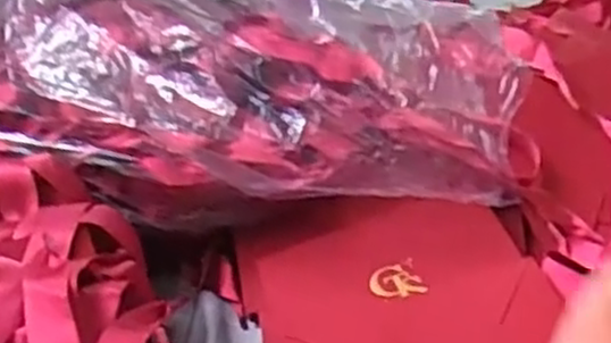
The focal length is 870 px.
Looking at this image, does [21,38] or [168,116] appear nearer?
[168,116]

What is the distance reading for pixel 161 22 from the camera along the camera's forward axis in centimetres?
48.9

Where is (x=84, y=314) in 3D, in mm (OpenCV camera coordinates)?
(-97, 62, 379)

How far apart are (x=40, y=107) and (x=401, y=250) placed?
0.229m

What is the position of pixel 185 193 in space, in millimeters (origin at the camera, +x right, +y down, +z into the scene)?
(-69, 13, 499)

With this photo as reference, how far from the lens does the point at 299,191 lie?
0.506m

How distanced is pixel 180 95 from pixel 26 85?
10.4 centimetres

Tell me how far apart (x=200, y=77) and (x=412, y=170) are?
0.133 meters

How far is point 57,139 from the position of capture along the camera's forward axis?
51.1 cm

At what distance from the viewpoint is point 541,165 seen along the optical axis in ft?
1.720

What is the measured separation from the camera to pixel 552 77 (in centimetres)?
54.7

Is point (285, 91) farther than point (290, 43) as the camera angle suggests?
No

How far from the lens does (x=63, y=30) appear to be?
515 mm

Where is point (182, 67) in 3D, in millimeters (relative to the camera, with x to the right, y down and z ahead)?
(-68, -57, 484)

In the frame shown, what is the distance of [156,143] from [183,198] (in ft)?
0.115

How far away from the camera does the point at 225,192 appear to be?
0.511 m

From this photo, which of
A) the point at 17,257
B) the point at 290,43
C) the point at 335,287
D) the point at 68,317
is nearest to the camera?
the point at 68,317

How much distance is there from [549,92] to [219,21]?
21.0cm

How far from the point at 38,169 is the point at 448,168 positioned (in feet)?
0.766

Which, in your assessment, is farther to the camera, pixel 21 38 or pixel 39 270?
pixel 21 38

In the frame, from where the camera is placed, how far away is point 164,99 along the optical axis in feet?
1.571

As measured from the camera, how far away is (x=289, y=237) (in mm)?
534

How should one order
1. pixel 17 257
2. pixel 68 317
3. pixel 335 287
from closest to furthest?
pixel 68 317
pixel 17 257
pixel 335 287
